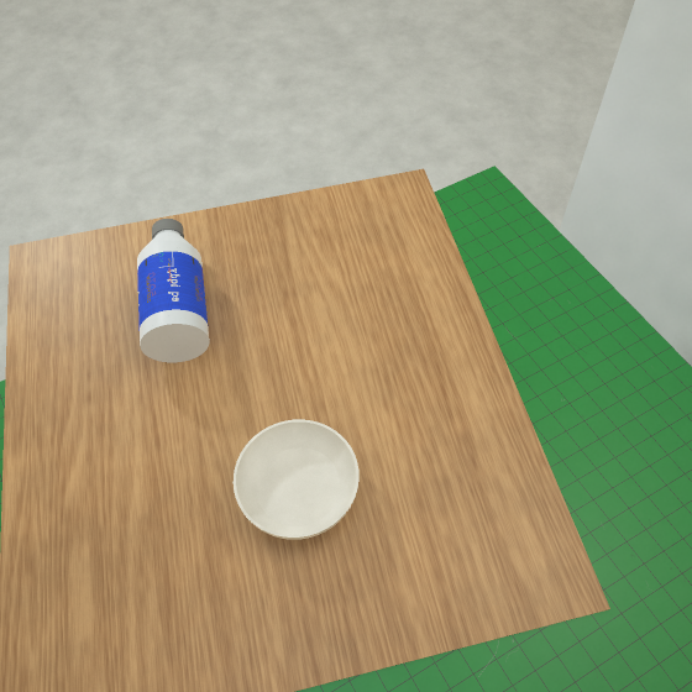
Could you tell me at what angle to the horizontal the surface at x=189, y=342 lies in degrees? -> 90 degrees.
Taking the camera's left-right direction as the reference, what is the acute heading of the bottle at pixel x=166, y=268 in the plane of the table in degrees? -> 80 degrees.
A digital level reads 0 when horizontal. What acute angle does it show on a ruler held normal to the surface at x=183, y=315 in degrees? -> 63 degrees.
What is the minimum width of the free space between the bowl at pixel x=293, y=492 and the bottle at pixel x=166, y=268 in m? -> 0.103 m.
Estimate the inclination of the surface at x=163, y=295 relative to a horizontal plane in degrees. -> 3 degrees.
